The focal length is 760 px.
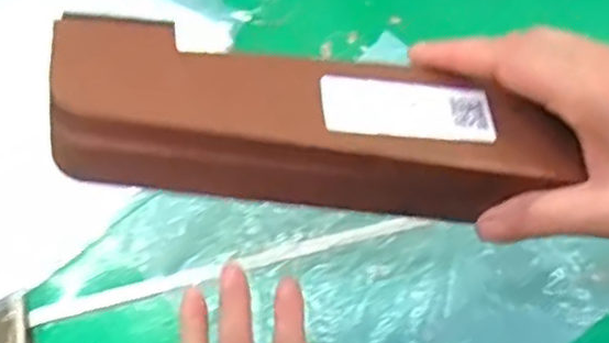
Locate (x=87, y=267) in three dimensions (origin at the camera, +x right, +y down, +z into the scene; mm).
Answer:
(-136, 60, 475)

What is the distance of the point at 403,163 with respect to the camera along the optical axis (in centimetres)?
33.8

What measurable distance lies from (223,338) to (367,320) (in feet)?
0.315

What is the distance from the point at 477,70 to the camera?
34.8cm

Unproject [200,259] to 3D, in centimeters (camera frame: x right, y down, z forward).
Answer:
(-6.4, 5.5, 47.0)

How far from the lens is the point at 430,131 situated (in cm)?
34.9

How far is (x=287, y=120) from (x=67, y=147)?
0.094 metres

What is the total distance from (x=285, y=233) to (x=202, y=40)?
0.172 metres

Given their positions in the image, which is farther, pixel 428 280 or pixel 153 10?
pixel 153 10

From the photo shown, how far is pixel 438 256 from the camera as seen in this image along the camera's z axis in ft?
1.529

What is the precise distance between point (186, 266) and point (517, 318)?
0.200 meters

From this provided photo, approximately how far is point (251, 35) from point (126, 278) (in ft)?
0.684

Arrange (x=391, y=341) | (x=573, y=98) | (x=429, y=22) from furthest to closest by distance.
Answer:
(x=429, y=22) → (x=391, y=341) → (x=573, y=98)

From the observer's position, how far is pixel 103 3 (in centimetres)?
58.3

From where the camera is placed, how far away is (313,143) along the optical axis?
33.0cm

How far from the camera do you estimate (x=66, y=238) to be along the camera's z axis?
0.486m

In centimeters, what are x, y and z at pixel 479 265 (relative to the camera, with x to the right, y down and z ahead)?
(10.6, 5.7, 46.1)

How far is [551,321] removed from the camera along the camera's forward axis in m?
0.439

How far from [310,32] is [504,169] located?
0.265m

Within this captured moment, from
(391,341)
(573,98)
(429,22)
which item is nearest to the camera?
(573,98)

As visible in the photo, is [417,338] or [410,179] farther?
[417,338]

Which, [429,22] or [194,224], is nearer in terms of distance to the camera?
[194,224]

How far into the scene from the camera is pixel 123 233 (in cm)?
48.3
